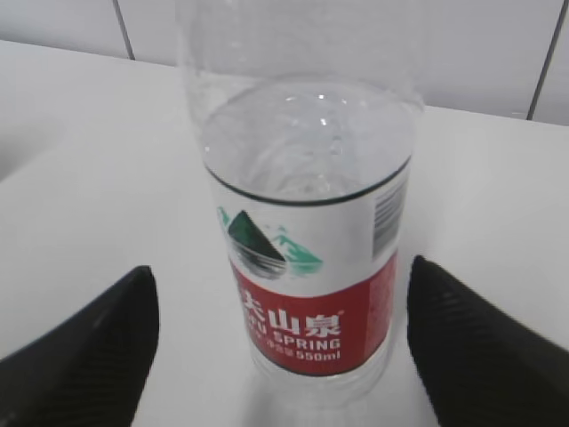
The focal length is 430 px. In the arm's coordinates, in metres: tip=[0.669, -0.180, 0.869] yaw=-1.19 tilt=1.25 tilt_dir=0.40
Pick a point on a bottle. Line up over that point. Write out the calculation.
Bottle: pixel (305, 104)
Going straight down, the gripper lands at: (293, 425)
Offset right in the image ≈ 0.019 m
Offset up in the image ≈ 0.271 m
Image right, in the arm's axes = (cos(yaw), sin(yaw)) = (cos(-1.19), sin(-1.19)) = (0.372, -0.928)
Image up, in the arm's axes = (-sin(yaw), cos(yaw)) = (0.928, 0.372)
Move = offset right × image right + offset up × image up = 0.019 × (0.372, -0.928) + 0.271 × (0.928, 0.372) = (0.259, 0.083) m
New position = tip + move = (0.669, -0.180) + (0.259, 0.083) = (0.928, -0.097) m
Distance to move = √(0.259² + 0.083²) = 0.272 m
Lined up before moving (within 0.02 m)? 0.272 ≥ 0.02, so no
